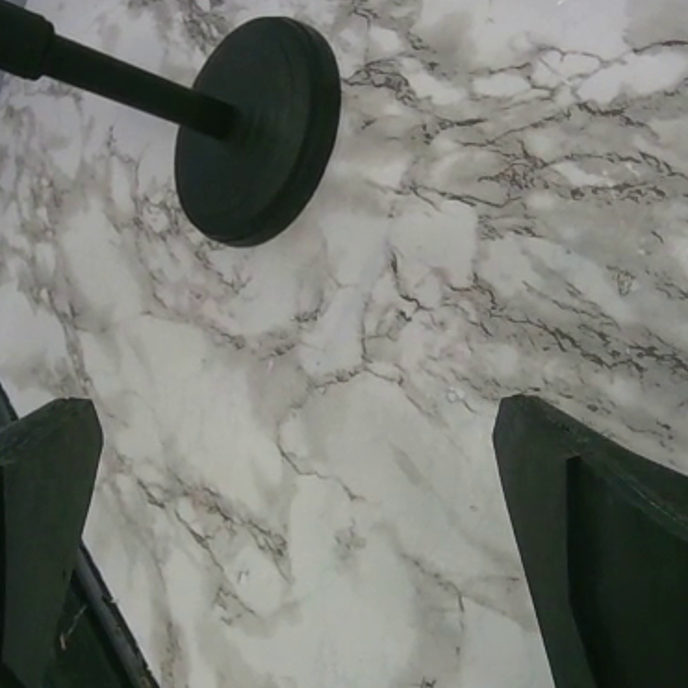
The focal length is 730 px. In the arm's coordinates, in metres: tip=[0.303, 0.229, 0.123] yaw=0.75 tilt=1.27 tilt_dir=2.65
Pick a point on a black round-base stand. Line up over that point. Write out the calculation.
Black round-base stand: pixel (260, 110)
Going straight down, the gripper lands at: (560, 442)
Offset right in the picture ≈ -0.119 m
Offset up in the picture ≈ 0.155 m
Picture right, in the arm's axes = (cos(yaw), sin(yaw)) = (cos(0.75), sin(0.75)) = (0.732, 0.682)
Picture up, in the arm's axes = (-sin(yaw), cos(yaw)) = (-0.682, 0.732)
Move = offset right × picture right + offset up × picture up = -0.119 × (0.732, 0.682) + 0.155 × (-0.682, 0.732) = (-0.193, 0.032) m
Goal = tip + move = (0.303, 0.229) + (-0.193, 0.032) = (0.110, 0.261) m
Distance to move = √((-0.193)² + 0.032²) = 0.196 m
Lined up before the move (within 0.02 m)? 0.196 ≥ 0.02, so no
